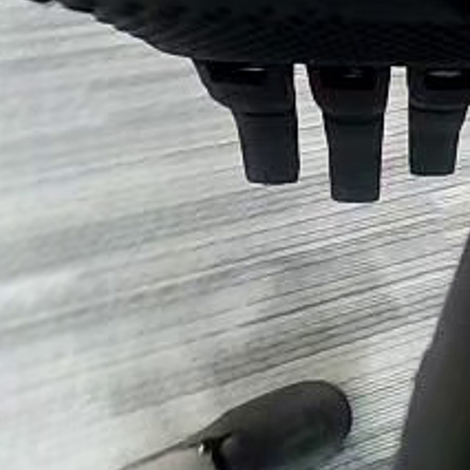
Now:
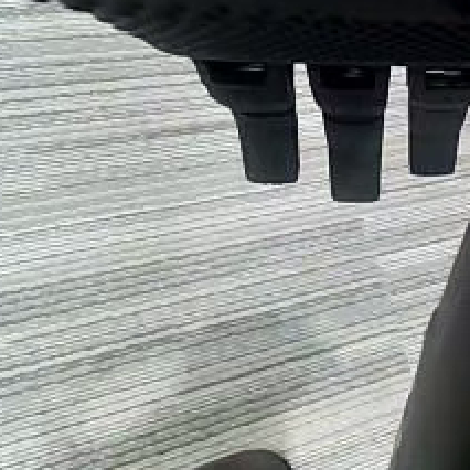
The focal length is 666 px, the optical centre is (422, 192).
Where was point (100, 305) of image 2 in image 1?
[160, 241]
